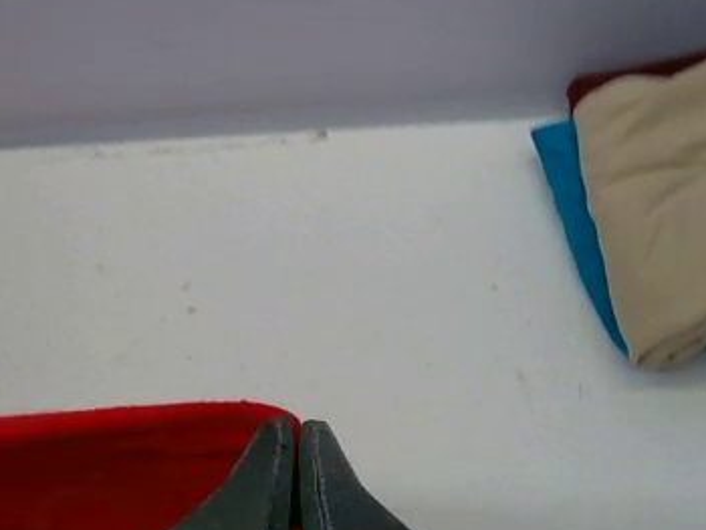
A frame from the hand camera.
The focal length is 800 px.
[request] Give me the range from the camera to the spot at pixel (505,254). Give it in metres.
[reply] 0.65 metres
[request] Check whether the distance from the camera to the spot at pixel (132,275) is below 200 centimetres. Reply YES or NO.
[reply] YES
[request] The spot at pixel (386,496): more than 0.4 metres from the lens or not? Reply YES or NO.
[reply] YES
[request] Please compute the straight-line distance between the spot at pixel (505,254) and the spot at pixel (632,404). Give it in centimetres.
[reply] 16 centimetres
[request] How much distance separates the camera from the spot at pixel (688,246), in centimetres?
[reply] 53 centimetres
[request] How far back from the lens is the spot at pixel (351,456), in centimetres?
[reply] 56 centimetres
